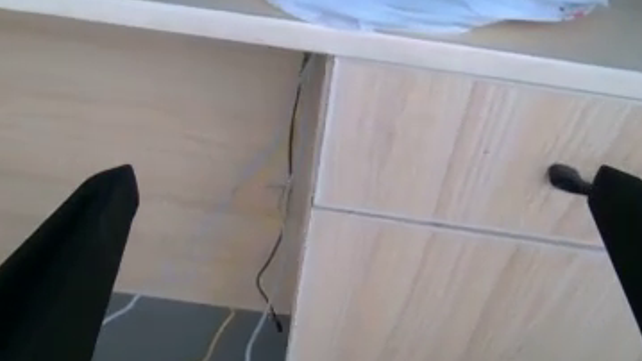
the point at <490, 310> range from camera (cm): 48.1
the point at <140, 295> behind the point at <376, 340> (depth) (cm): 83.0
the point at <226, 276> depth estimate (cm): 129.5
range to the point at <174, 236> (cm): 124.0
